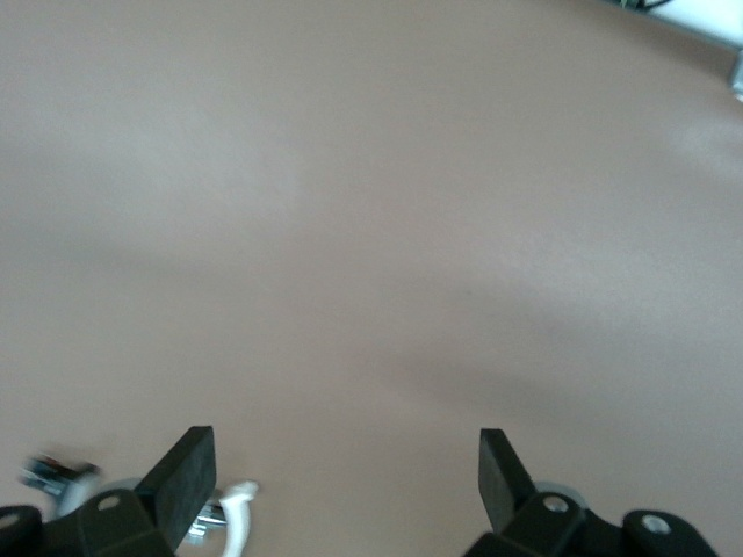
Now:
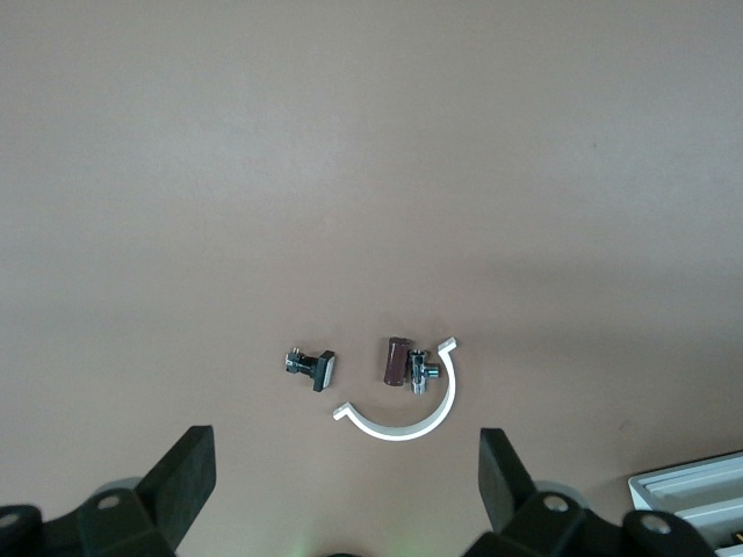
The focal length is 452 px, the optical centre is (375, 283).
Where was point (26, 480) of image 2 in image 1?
out of view
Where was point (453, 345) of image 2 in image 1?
[250, 493]
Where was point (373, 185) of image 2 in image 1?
[191, 274]
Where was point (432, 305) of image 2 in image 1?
[236, 438]
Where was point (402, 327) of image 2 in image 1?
hidden
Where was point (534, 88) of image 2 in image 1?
[412, 209]
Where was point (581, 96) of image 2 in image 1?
[464, 233]
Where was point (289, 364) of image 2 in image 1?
[27, 476]
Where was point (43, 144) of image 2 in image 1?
out of view
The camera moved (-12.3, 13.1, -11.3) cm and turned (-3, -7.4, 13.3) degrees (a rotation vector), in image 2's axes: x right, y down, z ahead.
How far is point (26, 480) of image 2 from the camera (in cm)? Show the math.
In image 1: out of view, so can't triangulate
Depth ≈ 69.1 cm
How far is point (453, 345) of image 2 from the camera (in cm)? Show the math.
In image 1: (250, 493)
Lens distortion: small
With the camera's turn undone = (250, 493) rotated by (3, 7.4, -13.3) degrees = (359, 477)
Shift in y = 477 - 345 = 132 px
Pixels from centre = 477 - 283 = 194 px
Depth = (focal length * move down - pixels from centre * move ahead) / shift = (452 * 13.1 - 194 * (-11.3)) / 132 = (5921.2 - (-2192.2)) / 132 = 8113.4 / 132 = 61.5 cm
